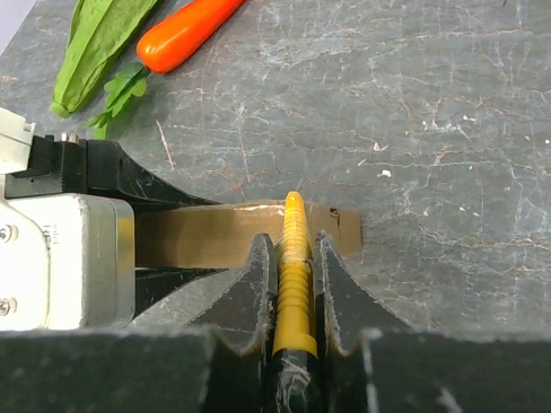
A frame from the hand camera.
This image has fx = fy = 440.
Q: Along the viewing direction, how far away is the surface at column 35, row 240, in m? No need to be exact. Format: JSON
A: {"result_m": 0.13}
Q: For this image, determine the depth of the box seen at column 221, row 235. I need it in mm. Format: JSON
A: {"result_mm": 233}
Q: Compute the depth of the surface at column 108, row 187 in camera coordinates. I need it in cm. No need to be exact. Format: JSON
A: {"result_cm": 18}
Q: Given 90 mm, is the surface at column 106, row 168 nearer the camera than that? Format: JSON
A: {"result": false}
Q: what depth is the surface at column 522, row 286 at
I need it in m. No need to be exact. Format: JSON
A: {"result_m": 0.28}
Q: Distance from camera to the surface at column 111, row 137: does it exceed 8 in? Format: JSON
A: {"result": true}
